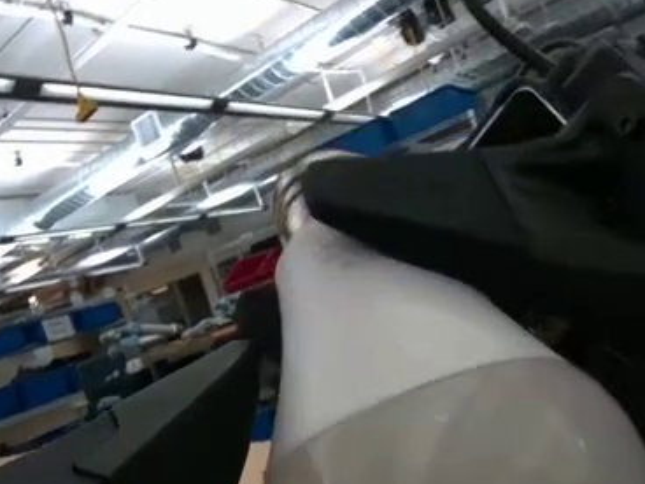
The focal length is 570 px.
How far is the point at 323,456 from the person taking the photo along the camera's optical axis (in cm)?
7.0

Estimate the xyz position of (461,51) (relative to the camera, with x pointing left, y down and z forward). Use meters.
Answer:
(-1.354, -1.834, 5.441)

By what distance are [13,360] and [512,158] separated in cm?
539.7

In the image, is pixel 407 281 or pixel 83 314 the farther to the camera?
pixel 83 314

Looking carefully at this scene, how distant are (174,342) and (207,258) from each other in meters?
2.07

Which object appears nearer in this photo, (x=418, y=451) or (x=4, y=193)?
(x=418, y=451)

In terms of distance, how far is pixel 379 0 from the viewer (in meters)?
4.50

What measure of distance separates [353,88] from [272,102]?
2.714 ft

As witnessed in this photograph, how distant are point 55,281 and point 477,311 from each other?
6.26m

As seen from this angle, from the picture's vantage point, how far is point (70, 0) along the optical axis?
3957 mm

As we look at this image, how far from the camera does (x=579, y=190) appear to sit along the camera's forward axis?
11.3cm

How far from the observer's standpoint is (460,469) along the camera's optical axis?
0.212ft

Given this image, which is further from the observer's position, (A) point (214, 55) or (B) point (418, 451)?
(A) point (214, 55)

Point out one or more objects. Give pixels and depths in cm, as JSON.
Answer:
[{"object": "globe", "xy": [451, 456], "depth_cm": 6.5}]

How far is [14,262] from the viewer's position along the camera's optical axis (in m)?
5.86

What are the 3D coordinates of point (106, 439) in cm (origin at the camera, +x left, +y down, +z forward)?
(2.6, 2.4, 7.0)

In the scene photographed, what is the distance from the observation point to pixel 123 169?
18.651 ft

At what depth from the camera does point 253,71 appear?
5.08 metres
